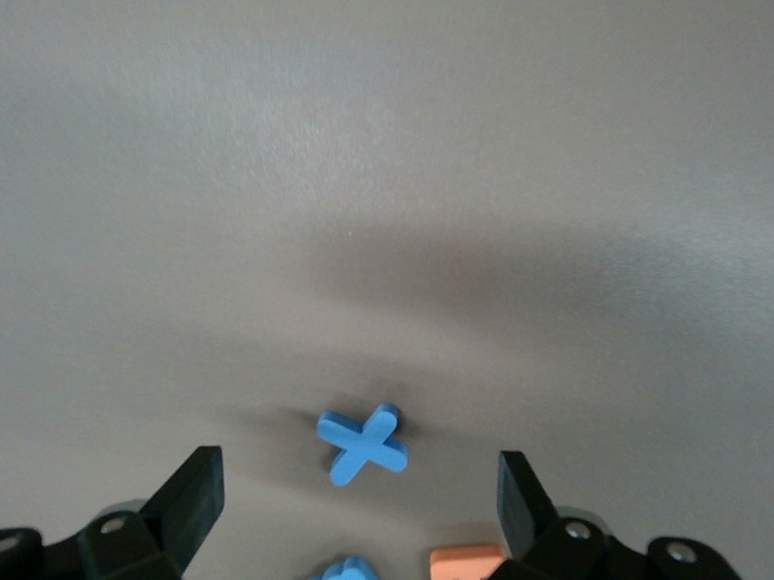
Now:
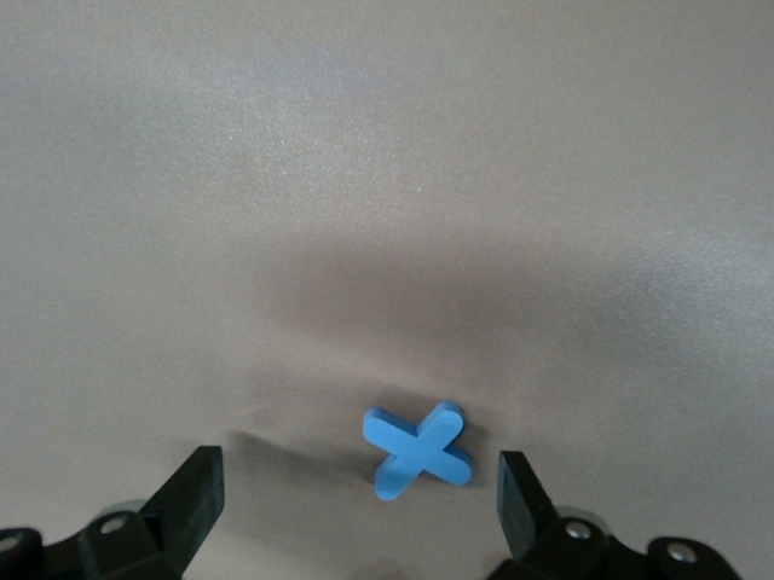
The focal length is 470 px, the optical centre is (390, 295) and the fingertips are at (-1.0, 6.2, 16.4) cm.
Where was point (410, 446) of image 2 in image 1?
[356, 442]
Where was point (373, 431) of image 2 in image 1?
[325, 431]
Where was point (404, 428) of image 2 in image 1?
[350, 427]
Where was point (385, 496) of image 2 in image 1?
[338, 482]
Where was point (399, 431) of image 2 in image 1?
[346, 430]
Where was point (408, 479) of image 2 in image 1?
[356, 468]
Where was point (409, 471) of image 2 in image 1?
[357, 462]
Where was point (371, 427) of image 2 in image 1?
[323, 427]
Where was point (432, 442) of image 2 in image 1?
[373, 438]
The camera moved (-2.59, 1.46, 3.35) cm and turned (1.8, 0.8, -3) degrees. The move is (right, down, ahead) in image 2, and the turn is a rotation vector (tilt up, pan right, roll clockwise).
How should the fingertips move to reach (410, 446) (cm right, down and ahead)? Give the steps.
Same point in image 1: (356, 442)
Lens distortion: small
Without the rotation = (356, 442) rotated by (-1.8, -0.8, 3) degrees = (341, 456)
Parallax in x = 341 - 410 = -69 px
Pixels from centre = 341 - 390 = -49 px
Depth = (focal length · move right - pixels from centre · move ahead) / parallax = (470 · (-2.59) - (-49) · 3.35) / (-69) = (-1217.3 - (-164.15)) / (-69) = -1053.15 / (-69) = 15.3 cm
Right of the camera = (x - centre x) · depth / focal length = (410 - 390) · 15.3 / 470 = 0.7 cm
Down from the camera = (y - centre y) · depth / focal length = (446 - 295) · 15.3 / 470 = 4.9 cm
Offset = (right, down, depth) - fingertips = (0.7, 4.9, 15.3) - (-1.0, 6.2, 16.4) = (1.7, -1.3, -1.1) cm
Would closing now pinch that exact spot? maybe
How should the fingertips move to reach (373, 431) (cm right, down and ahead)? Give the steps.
Same point in image 1: (325, 431)
Lens distortion: small
Without the rotation = (325, 431) rotated by (-1.8, -0.8, 3) degrees = (310, 444)
Parallax in x = 310 - 373 = -63 px
Pixels from centre = 310 - 390 = -80 px
Depth = (focal length · move right - pixels from centre · move ahead) / parallax = (470 · (-2.59) - (-80) · 3.35) / (-63) = (-1217.3 - (-268)) / (-63) = -949.3 / (-63) = 15.1 cm
Right of the camera = (x - centre x) · depth / focal length = (373 - 390) · 15.1 / 470 = -0.5 cm
Down from the camera = (y - centre y) · depth / focal length = (431 - 295) · 15.1 / 470 = 4.4 cm
Offset = (right, down, depth) - fingertips = (-0.5, 4.4, 15.1) - (-1.0, 6.2, 16.4) = (0.5, -1.8, -1.3) cm
Would closing now pinch that exact spot? no
